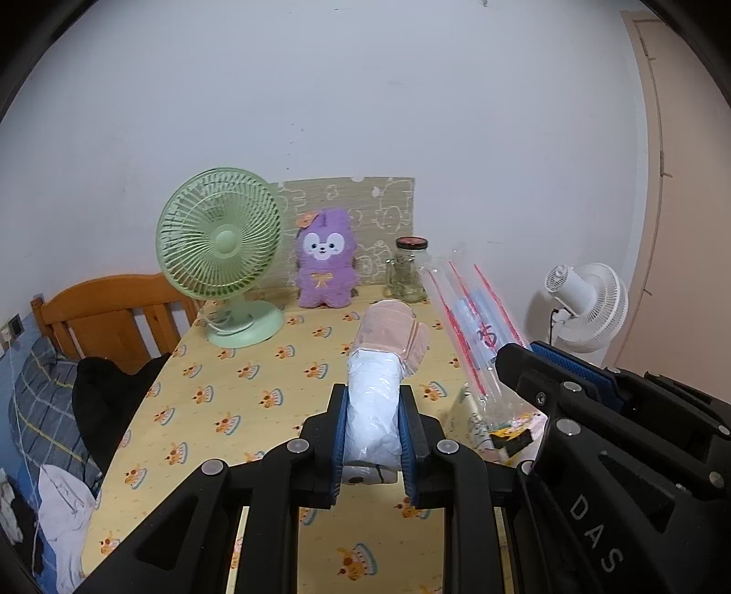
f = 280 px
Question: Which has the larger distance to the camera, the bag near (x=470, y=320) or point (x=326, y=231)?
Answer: When the bag near (x=470, y=320) and point (x=326, y=231) are compared by camera distance, the farther is point (x=326, y=231).

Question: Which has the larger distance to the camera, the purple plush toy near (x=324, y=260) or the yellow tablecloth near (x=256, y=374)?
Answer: When the purple plush toy near (x=324, y=260) and the yellow tablecloth near (x=256, y=374) are compared by camera distance, the farther is the purple plush toy.

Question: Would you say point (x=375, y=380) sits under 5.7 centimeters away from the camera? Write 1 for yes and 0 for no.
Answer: 0

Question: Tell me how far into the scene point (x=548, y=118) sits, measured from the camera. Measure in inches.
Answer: Measured from the camera, point (x=548, y=118) is 21.5 inches away.

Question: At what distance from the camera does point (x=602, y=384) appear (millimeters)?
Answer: Seen from the camera, point (x=602, y=384) lies at a depth of 80 millimeters.

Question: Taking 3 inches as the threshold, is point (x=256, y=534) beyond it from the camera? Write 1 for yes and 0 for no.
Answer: 0

